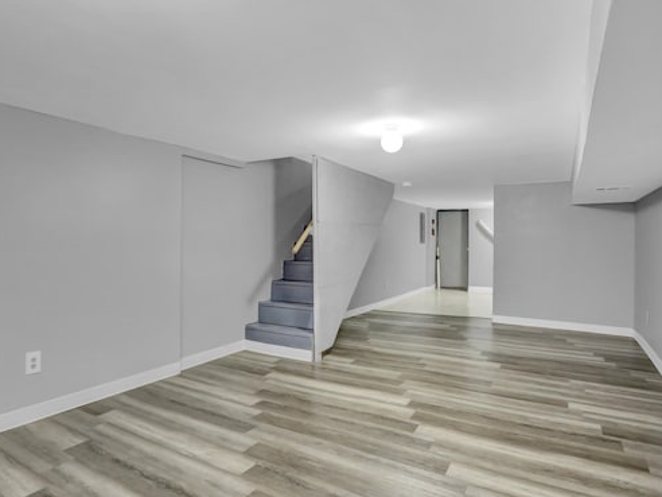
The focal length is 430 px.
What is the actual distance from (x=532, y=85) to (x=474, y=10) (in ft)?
3.33

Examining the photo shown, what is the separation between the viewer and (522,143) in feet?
13.2

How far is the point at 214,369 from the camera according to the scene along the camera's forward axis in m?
4.14

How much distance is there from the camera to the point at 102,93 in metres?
2.54

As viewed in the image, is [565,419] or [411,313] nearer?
[565,419]

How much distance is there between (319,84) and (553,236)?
17.0 feet

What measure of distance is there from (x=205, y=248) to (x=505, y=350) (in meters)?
3.57

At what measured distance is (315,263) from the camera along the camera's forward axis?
14.8 ft

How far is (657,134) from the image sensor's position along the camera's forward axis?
2.30 m

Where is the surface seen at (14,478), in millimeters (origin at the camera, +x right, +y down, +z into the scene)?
(-1665, 1209, 2123)

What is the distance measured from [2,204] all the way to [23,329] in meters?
0.85

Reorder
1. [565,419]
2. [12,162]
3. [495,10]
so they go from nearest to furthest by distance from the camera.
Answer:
[495,10] → [12,162] → [565,419]

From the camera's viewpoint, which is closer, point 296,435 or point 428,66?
point 428,66

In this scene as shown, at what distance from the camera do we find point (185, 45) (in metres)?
1.95

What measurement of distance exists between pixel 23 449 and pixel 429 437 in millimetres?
2495

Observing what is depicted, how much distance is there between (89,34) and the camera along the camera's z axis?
182cm

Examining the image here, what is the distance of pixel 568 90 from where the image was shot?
2642 mm

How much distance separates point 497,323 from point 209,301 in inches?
175

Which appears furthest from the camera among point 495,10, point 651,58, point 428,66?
point 428,66

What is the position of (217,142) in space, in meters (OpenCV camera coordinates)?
(-1.04, -0.97, 3.83)

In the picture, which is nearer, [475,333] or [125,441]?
[125,441]

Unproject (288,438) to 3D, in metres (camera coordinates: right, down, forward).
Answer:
(-0.28, 1.21, 2.73)

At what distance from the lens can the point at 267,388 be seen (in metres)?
3.66
